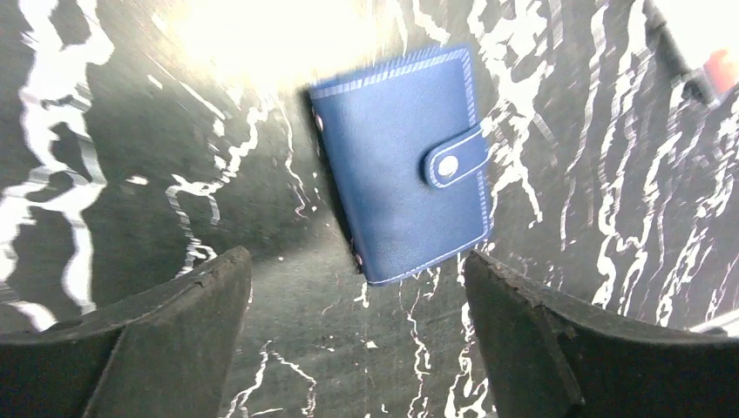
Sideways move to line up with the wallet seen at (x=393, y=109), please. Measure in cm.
1.6cm to the right
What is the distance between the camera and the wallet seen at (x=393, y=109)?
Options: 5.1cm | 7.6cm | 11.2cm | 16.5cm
16.5cm
